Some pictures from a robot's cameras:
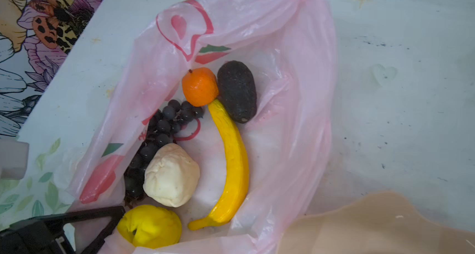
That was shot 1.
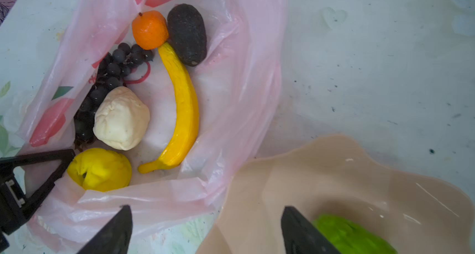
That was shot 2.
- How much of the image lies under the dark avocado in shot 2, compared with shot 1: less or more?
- More
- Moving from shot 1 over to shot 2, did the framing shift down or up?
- Down
